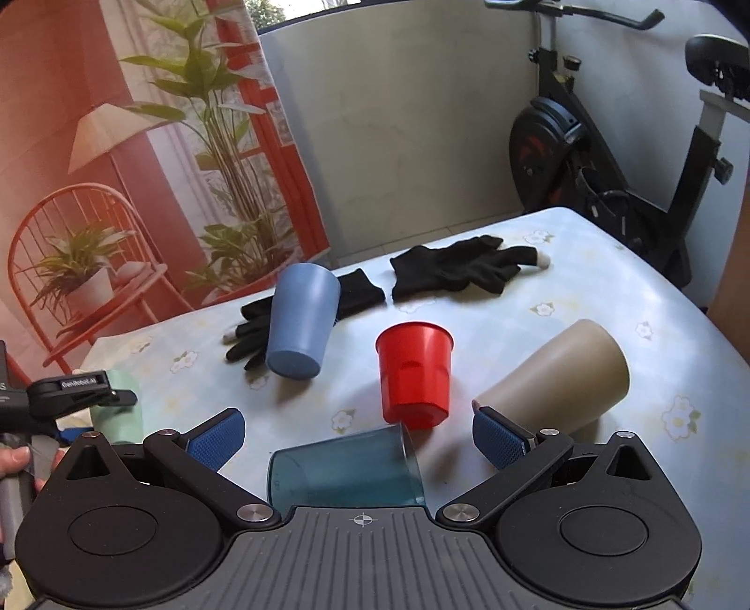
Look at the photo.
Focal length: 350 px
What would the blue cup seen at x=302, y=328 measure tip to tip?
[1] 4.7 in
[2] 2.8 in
[1] 4.7 in
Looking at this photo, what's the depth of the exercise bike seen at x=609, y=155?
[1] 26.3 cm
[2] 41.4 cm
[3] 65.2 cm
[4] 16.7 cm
[3] 65.2 cm
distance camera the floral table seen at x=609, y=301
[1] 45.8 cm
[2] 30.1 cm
[2] 30.1 cm
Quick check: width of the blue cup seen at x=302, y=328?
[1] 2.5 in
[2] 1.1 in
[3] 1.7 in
[1] 2.5 in
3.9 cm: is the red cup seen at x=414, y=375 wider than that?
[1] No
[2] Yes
[2] Yes
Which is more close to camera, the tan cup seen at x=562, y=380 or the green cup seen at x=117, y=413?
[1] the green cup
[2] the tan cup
[2] the tan cup
